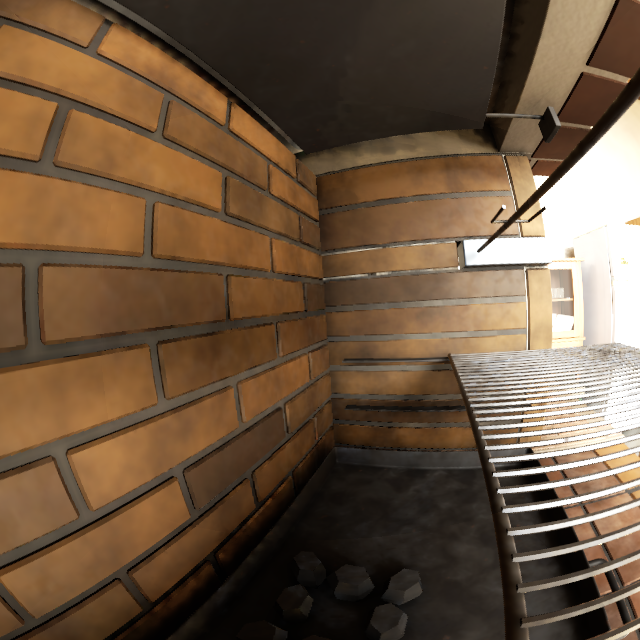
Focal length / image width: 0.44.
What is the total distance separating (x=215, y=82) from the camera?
13.69 inches

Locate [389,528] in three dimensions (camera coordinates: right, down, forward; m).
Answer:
(0.106, 0.318, 0.335)

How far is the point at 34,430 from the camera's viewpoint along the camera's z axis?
10.4cm

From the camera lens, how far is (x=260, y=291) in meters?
0.38

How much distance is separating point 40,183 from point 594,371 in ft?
2.05

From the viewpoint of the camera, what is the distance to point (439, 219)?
52.2cm

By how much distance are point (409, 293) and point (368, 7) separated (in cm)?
50.2

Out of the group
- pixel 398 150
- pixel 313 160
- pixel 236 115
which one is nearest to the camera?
pixel 236 115

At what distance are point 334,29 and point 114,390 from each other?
39.7 cm

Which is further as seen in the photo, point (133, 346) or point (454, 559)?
point (454, 559)

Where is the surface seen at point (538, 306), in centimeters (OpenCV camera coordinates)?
(45.6, -2.8, 45.9)

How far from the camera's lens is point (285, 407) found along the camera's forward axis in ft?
1.43

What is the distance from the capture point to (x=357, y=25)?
17.0 centimetres

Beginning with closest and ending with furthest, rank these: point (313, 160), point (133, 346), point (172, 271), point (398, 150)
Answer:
point (133, 346) → point (172, 271) → point (398, 150) → point (313, 160)

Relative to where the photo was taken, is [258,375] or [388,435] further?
[388,435]

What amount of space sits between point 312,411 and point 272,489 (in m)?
0.18

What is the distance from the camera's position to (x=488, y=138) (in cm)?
45.9

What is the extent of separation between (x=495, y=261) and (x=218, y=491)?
59.7 centimetres

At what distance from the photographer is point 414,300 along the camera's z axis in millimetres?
556

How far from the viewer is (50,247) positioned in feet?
0.41

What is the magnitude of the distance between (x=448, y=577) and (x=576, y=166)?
3.59 meters

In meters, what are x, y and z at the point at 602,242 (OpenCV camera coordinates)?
(2.084, -0.572, 1.248)

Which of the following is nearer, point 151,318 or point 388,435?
point 151,318
